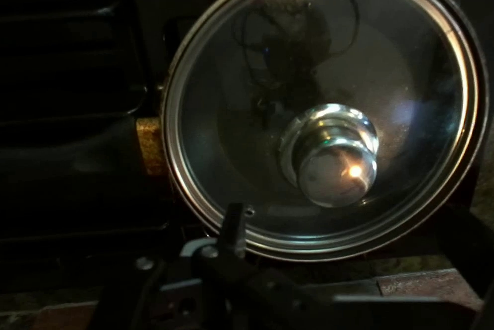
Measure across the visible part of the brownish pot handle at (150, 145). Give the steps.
Physical size ≈ 3.8 cm
Opposite edges: (146, 117), (155, 175)
Apparent size = sqrt((155 - 146)^2 + (175 - 117)^2) = 59 px
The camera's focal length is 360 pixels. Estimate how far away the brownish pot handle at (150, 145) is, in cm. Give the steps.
Depth = focal length * physical size / apparent size = 360 * 3.8 / 59 = 23.2 cm
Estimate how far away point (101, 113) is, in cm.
25.4
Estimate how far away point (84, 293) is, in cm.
41.3
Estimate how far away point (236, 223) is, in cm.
13.5
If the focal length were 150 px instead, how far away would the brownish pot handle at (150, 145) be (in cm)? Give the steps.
Depth = focal length * physical size / apparent size = 150 * 3.8 / 59 = 9.7 cm
